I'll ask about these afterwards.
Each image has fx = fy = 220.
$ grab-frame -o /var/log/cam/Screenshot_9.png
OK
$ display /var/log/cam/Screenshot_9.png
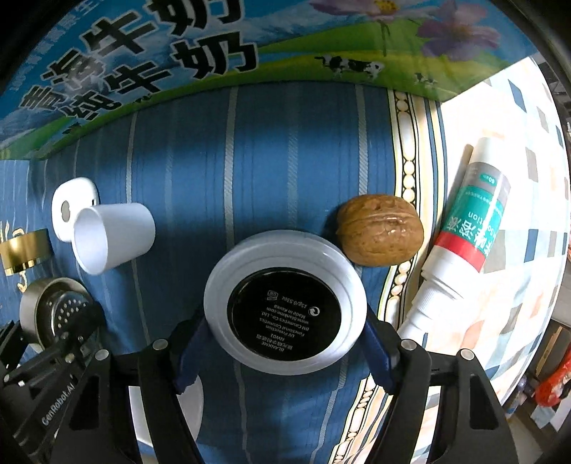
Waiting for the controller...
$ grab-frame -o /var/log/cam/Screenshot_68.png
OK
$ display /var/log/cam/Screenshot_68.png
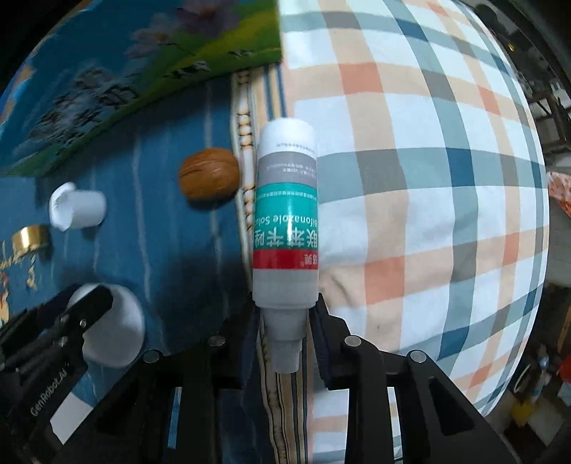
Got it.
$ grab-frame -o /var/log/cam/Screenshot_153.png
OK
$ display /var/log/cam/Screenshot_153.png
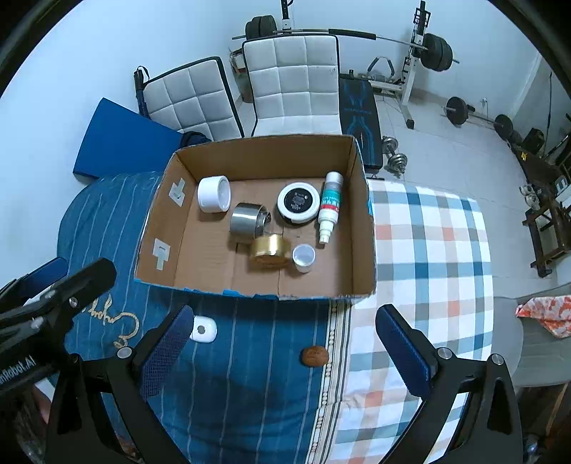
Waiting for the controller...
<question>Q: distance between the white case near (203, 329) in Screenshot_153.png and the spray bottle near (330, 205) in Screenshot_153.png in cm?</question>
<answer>~29.4 centimetres</answer>
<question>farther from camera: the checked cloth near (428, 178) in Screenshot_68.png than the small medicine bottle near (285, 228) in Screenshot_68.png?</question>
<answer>Yes.</answer>
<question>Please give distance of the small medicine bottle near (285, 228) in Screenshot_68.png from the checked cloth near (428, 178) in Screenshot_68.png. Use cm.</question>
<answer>I get 11.1 centimetres.</answer>
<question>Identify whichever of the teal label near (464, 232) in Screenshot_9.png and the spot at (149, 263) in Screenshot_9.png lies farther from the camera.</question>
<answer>It would be the spot at (149, 263) in Screenshot_9.png.</answer>
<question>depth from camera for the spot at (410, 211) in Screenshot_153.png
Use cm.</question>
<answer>I'd estimate 36.8 centimetres.</answer>
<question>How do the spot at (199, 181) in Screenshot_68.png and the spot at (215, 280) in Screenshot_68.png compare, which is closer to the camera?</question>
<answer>That would be the spot at (199, 181) in Screenshot_68.png.</answer>
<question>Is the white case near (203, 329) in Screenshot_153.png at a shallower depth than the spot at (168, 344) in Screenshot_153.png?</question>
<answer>No.</answer>
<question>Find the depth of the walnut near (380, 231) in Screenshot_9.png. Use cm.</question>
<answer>It's roughly 10.3 centimetres from the lens.</answer>
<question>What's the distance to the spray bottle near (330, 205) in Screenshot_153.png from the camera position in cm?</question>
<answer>About 35.2 centimetres from the camera.</answer>
